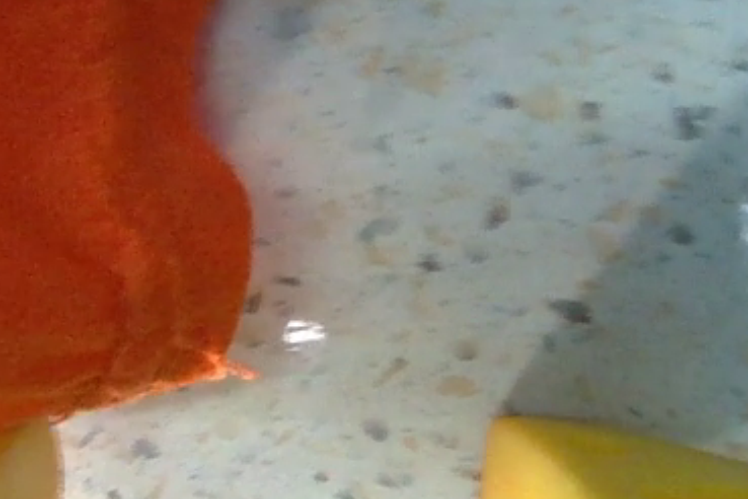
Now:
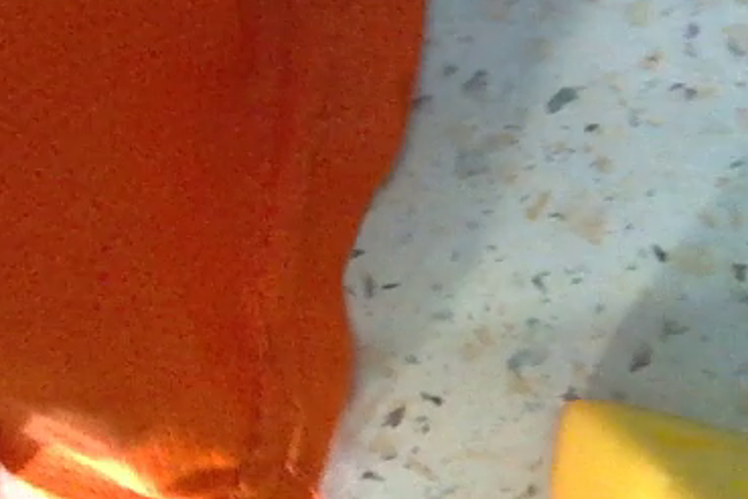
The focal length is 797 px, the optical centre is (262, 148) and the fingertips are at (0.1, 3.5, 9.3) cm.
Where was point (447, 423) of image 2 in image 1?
[310, 303]
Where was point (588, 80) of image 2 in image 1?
out of view
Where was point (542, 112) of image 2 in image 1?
out of view
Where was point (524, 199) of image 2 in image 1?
[355, 57]
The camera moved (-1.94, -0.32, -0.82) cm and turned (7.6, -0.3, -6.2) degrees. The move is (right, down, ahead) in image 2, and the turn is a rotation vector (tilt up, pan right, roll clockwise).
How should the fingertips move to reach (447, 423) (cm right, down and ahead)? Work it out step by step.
Match in image 1: (310, 303)
Lens distortion: small
With the camera's turn undone = (310, 303) rotated by (-7.6, 0.3, 6.2) degrees = (292, 421)
Disparity in x = 292 − 447 = -155 px
Pixels from centre = 292 − 262 = 30 px
Depth = (focal length × move right − pixels from centre × move ahead) ÷ disparity = (797 × (-1.94) − 30 × (-0.82)) ÷ (-155) = (-1546.18 − (-24.6)) ÷ (-155) = -1521.58 ÷ (-155) = 9.8 cm
Right of the camera = (x − centre x) × depth ÷ focal length = (447 − 262) × 9.8 ÷ 797 = 2.3 cm
Down from the camera = (y − centre y) × depth ÷ focal length = (423 − 148) × 9.8 ÷ 797 = 3.4 cm
From the fingertips = (right, down, depth) − fingertips = (2.3, 3.4, 9.8) − (0.1, 3.5, 9.3) = (2.2, -0.1, 0.5) cm
Between the fingers? maybe
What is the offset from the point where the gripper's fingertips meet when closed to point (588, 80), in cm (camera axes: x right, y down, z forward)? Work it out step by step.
Match in image 1: out of view, so can't triangulate
Depth ≈ 8.7 cm
Right of the camera = (x − centre x) × depth ÷ focal length = (588 − 262) × 8.7 ÷ 797 = 3.6 cm
Down from the camera = (y − centre y) × depth ÷ focal length = (80 − 148) × 8.7 ÷ 797 = -0.7 cm
From the fingertips = (right, down, depth) − fingertips = (3.6, -0.7, 8.7) − (0.1, 3.5, 9.3) = (3.5, -4.2, -0.6) cm
Between the fingers? no
